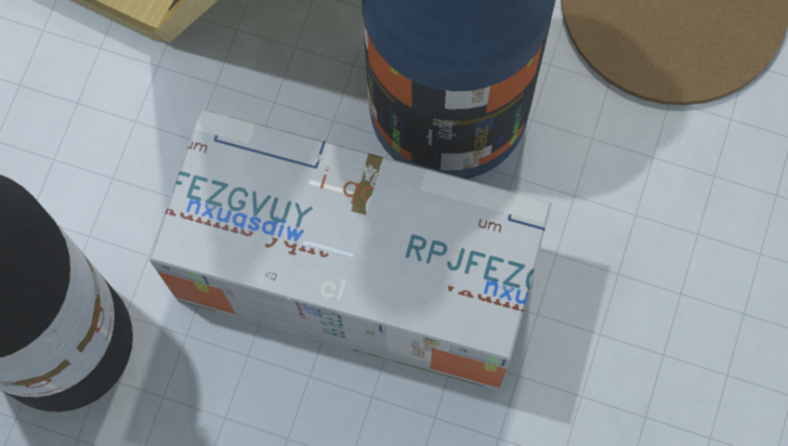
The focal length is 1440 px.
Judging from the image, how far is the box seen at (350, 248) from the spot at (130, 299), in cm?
11.8
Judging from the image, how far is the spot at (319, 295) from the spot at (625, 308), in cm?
14.2
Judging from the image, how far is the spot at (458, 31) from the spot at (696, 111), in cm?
17.7
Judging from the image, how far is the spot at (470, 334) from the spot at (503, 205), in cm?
5.1
